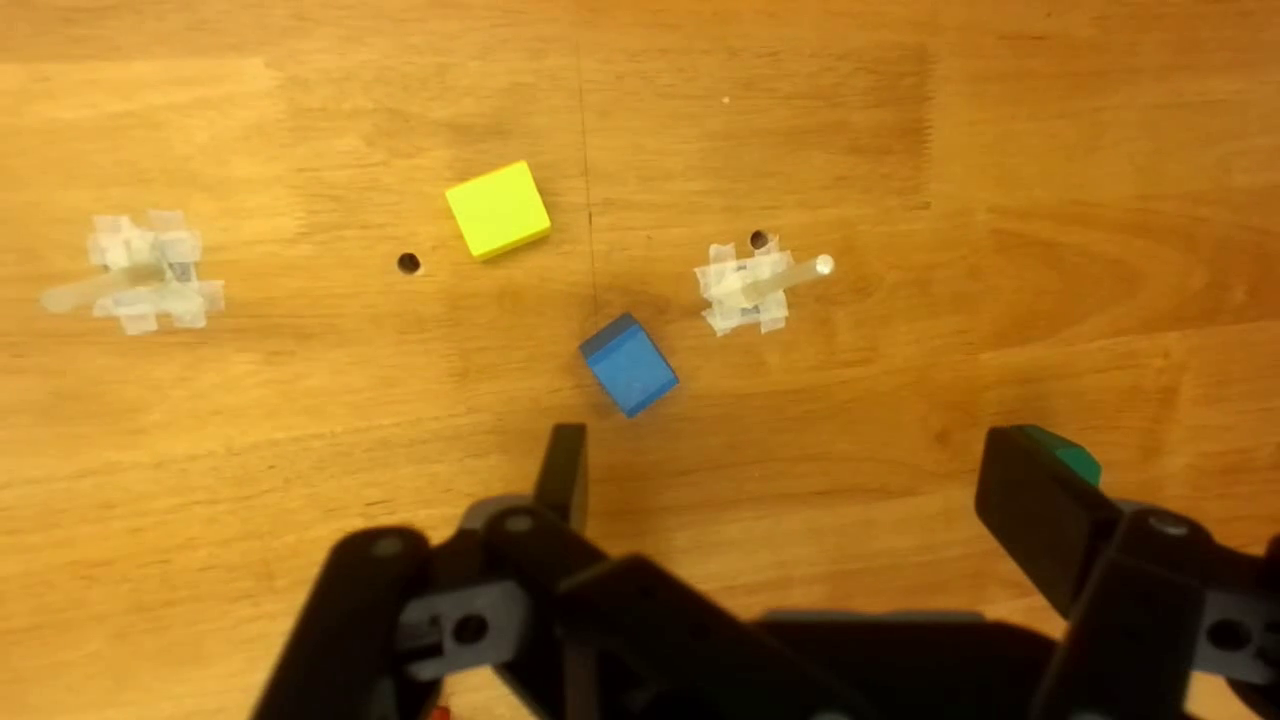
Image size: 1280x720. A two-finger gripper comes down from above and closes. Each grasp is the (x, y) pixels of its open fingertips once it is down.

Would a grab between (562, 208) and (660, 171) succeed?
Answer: No

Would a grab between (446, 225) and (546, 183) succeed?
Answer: Yes

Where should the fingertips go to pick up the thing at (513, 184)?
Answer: [[436, 231], [559, 184]]

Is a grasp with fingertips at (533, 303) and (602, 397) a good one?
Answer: No

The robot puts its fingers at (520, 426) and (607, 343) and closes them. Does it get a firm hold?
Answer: No

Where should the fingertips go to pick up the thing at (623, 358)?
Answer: [[579, 392], [668, 326]]

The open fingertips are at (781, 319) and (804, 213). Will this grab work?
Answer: Yes

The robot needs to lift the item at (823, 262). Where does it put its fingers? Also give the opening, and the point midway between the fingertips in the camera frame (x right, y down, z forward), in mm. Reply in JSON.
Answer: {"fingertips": [[758, 256], [816, 284]], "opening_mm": 27, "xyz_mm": [56, -36, 284]}

